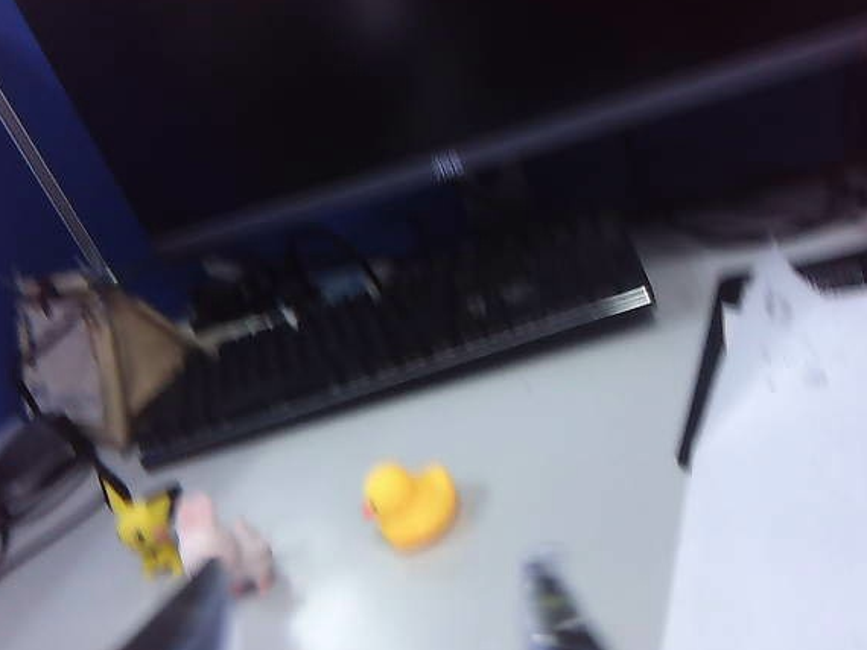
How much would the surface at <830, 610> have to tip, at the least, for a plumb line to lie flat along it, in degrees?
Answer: 89 degrees.
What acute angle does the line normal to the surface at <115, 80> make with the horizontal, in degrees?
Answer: 2 degrees.
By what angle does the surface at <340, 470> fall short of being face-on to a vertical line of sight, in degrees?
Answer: 0 degrees.
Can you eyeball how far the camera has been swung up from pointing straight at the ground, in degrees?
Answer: 65 degrees.
